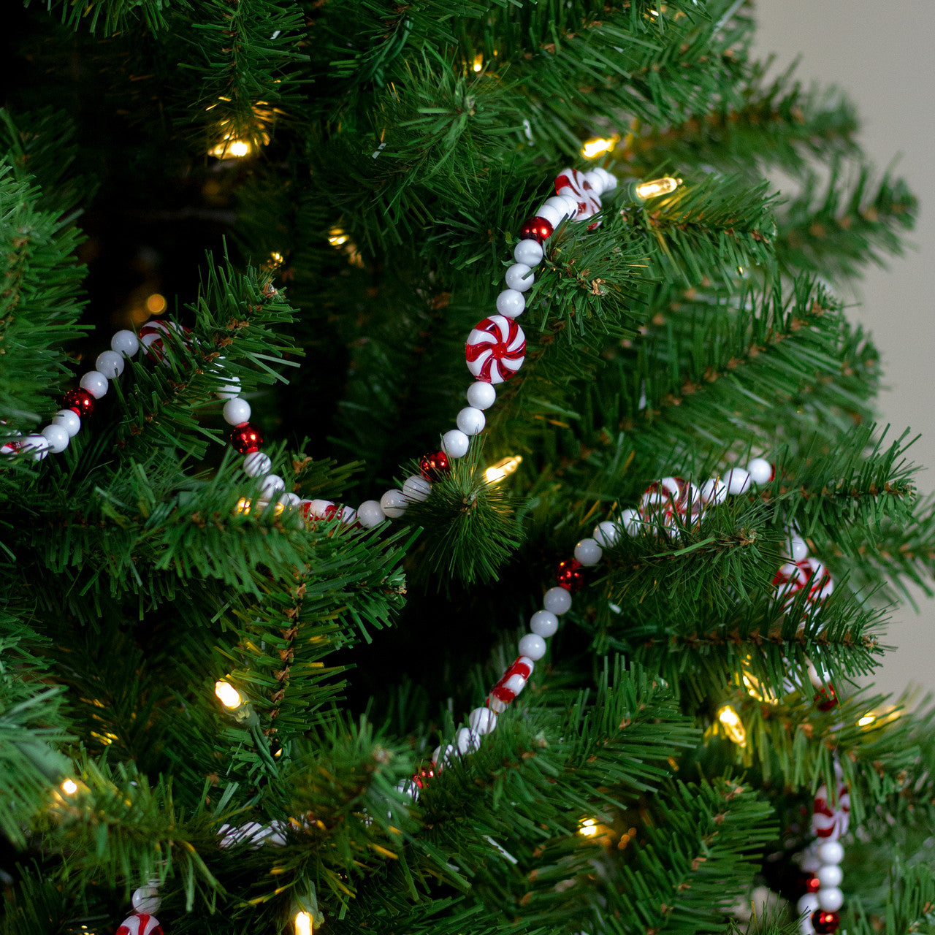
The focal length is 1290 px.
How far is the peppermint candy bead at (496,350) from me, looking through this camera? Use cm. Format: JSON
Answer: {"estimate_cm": 46.0}
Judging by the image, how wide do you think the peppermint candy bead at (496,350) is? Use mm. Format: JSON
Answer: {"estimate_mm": 24}
